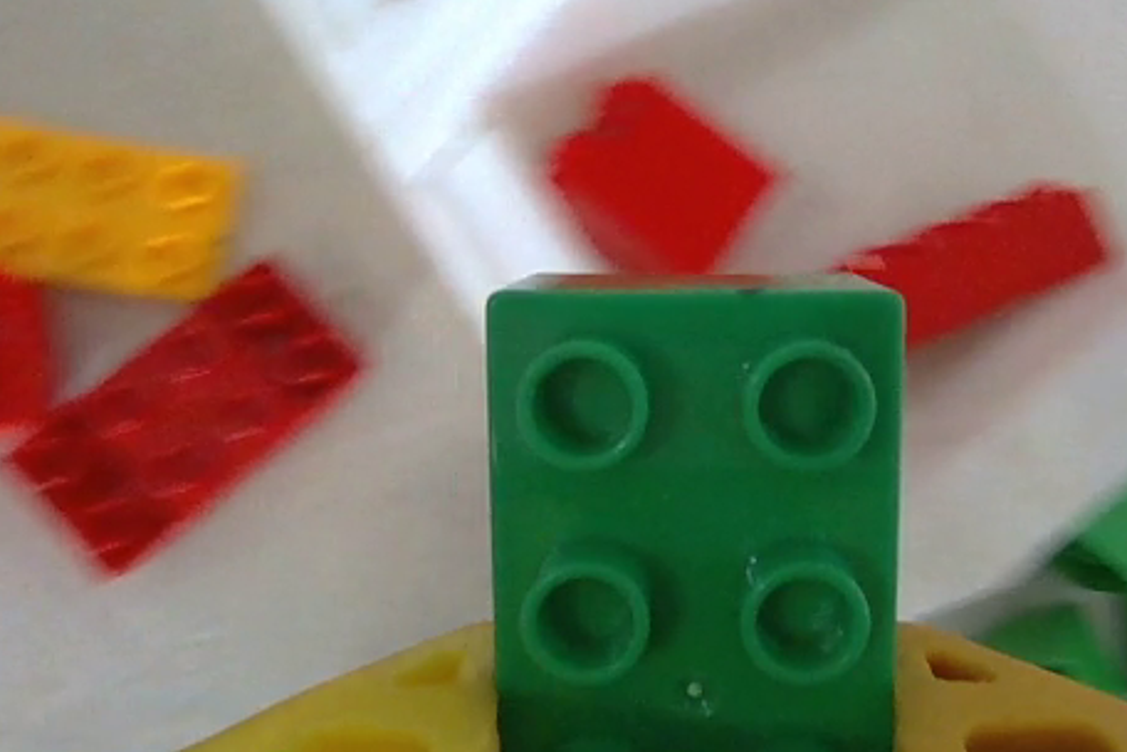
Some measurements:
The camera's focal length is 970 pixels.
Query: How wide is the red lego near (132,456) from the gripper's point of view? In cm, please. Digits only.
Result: 3.2
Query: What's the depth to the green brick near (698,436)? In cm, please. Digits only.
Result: 6.8
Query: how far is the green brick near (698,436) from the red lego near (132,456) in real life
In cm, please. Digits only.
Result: 16.1
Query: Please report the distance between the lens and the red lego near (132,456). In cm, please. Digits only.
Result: 18.6
